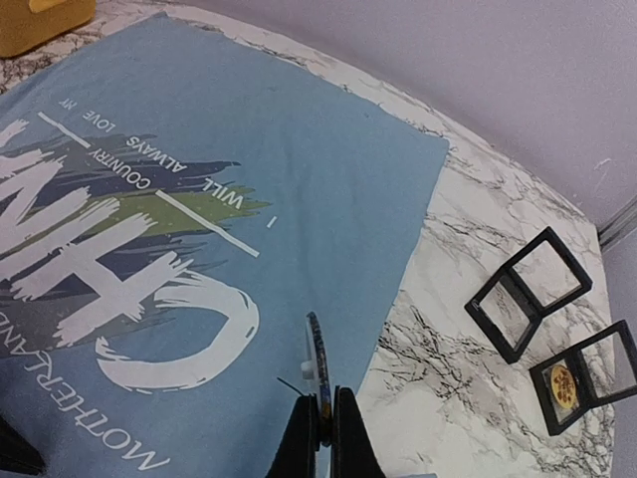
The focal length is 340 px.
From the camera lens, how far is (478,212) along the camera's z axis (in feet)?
1.145

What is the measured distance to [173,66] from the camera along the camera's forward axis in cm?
35.9

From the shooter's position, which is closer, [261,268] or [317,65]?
[261,268]

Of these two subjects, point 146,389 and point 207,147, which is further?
point 207,147

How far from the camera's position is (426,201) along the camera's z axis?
0.330 m

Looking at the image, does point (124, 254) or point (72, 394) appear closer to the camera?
point (72, 394)

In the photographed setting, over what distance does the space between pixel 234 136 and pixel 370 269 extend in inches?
6.88

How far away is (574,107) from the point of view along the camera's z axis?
37.0 centimetres

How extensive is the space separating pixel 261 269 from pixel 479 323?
0.186 m

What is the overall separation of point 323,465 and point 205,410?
76 mm

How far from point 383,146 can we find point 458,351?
0.738ft

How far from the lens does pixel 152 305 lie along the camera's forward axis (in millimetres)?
202

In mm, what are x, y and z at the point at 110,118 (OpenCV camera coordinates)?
(-197, -117, 286)

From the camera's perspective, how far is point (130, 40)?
1.242 ft

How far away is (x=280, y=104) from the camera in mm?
360

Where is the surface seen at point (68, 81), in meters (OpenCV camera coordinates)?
(-0.283, -0.181, 0.303)

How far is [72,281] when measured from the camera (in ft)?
0.632

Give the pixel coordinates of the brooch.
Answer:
(316, 360)
